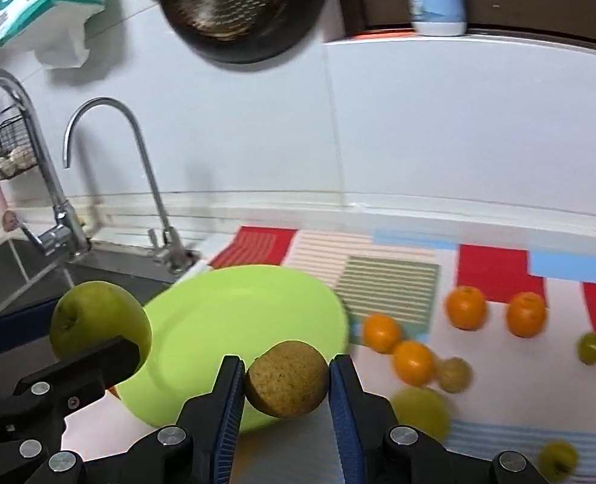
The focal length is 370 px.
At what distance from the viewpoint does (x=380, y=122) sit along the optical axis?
1.313 feet

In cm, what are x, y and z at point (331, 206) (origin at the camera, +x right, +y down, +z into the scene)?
(4.3, -4.5, 47.7)

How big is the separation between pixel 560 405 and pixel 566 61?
1.073 ft

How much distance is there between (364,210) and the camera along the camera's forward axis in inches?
17.93

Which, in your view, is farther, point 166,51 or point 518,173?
point 166,51

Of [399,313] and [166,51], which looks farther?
[166,51]

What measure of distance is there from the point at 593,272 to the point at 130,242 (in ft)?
2.240

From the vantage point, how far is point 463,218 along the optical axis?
15.90 inches

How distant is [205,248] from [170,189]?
0.438ft

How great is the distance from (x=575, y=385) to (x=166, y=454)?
313mm

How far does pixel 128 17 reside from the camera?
1.436ft

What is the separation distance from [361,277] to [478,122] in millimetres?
217

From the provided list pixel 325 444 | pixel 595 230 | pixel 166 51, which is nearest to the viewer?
pixel 325 444

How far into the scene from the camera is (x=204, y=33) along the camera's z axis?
14.87 inches

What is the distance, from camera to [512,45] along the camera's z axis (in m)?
0.294

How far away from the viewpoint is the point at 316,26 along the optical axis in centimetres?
36.7

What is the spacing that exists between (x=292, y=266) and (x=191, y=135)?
0.812 ft

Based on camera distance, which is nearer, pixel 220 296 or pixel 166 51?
pixel 220 296

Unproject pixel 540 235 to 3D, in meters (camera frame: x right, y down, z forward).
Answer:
(0.281, -0.012, 0.363)

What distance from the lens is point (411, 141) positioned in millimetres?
397

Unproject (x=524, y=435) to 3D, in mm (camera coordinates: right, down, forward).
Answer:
(166, 136, 203)

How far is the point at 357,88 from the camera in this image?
390 millimetres

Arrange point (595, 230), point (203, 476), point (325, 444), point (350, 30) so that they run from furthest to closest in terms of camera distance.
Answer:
point (350, 30), point (595, 230), point (325, 444), point (203, 476)
